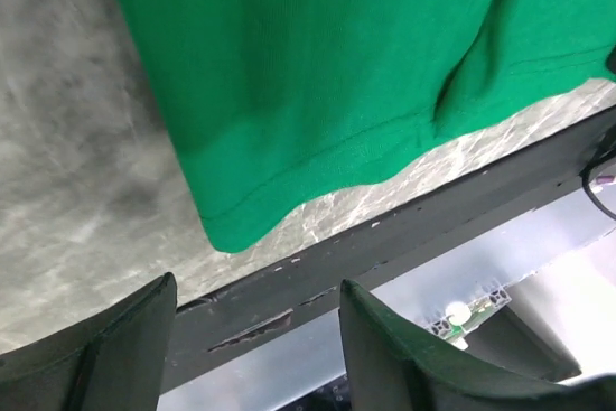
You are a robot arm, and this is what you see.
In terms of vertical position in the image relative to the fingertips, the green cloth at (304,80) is further up.
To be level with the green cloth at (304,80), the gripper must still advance 2.8 centimetres.
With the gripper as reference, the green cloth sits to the right.
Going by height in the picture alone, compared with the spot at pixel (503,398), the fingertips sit higher.
